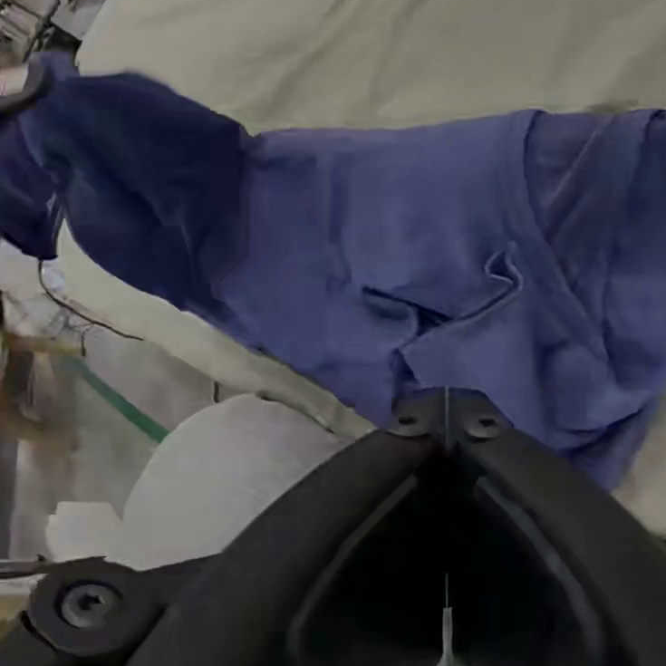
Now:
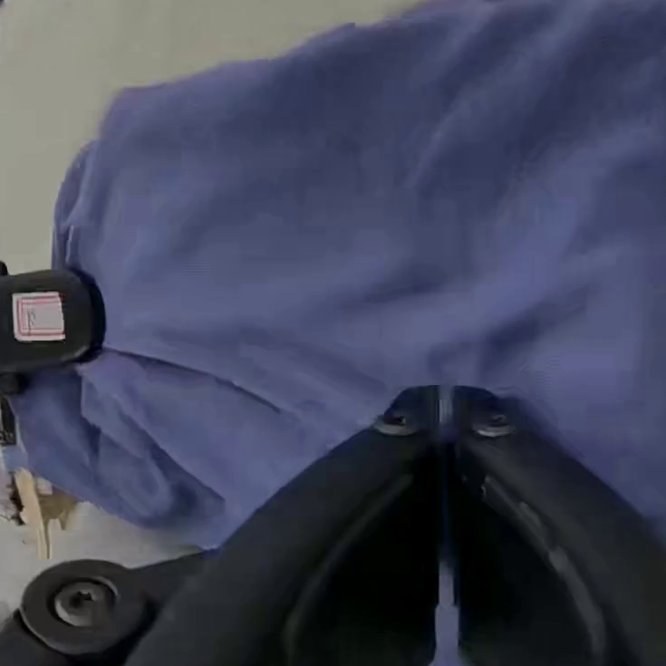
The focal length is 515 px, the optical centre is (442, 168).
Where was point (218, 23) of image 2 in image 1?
[431, 72]
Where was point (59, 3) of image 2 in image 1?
out of view
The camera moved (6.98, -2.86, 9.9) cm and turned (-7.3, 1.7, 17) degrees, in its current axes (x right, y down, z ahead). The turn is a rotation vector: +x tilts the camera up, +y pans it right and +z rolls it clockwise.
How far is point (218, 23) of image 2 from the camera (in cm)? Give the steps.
Same point in image 1: (431, 72)
Lens distortion: too large to triangulate
Estimated depth ≈ 23.7 cm
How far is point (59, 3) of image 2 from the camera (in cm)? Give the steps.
Same point in image 1: out of view, so can't triangulate
Estimated depth ≈ 44.4 cm
